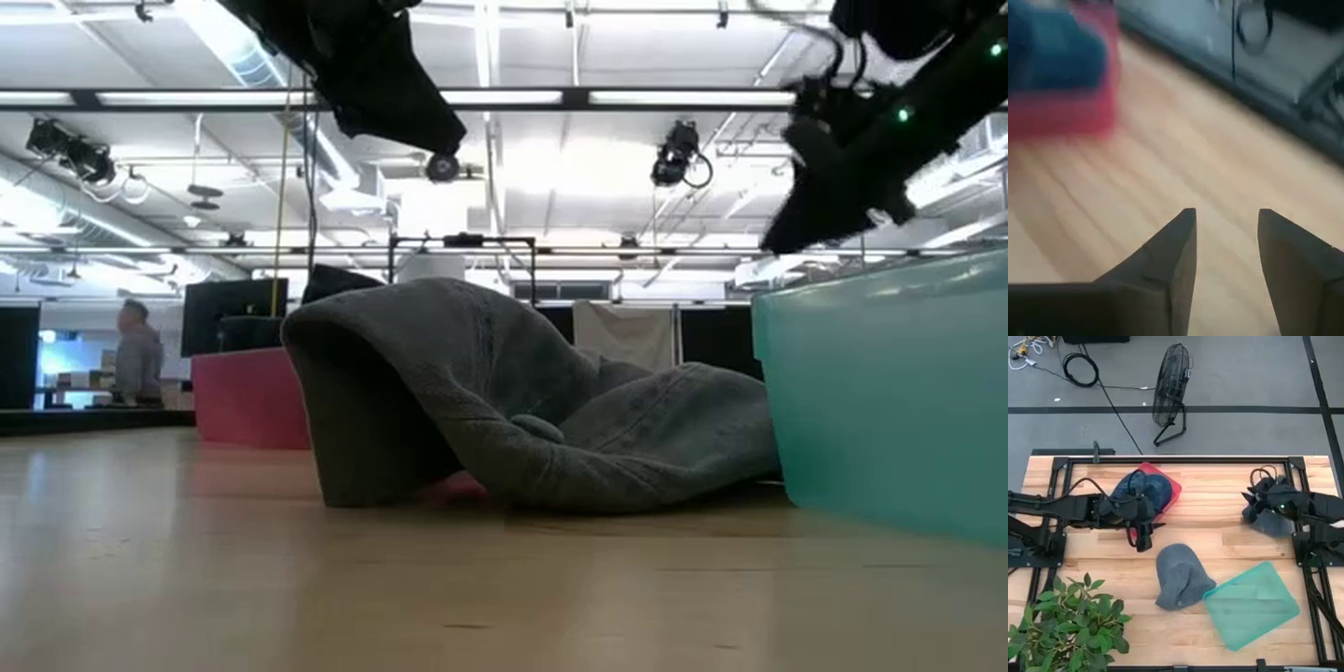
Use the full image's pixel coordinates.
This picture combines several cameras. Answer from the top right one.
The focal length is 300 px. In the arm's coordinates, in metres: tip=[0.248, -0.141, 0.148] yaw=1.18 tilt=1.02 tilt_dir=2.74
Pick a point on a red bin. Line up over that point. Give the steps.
Red bin: at (1008, 103)
Where the gripper would land: (1211, 319)
Gap right in the image ≈ -0.197 m
Gap up in the image ≈ 0.175 m
Image right, in the arm's axes = (cos(yaw), sin(yaw)) = (cos(1.18), sin(1.18)) = (0.381, 0.925)
Image up, in the arm's axes = (-sin(yaw), cos(yaw)) = (-0.925, 0.381)
Move = gap right * image right + gap up * image up = -0.197 * (0.381, 0.925) + 0.175 * (-0.925, 0.381) = (-0.237, -0.116) m
Goal = tip + move = (0.248, -0.141) + (-0.237, -0.116) = (0.011, -0.257) m
Length of the move = sqrt((-0.237)^2 + (-0.116)^2) = 0.264 m
Lined up already (within 0.02 m)? 0.264 >= 0.02, so no
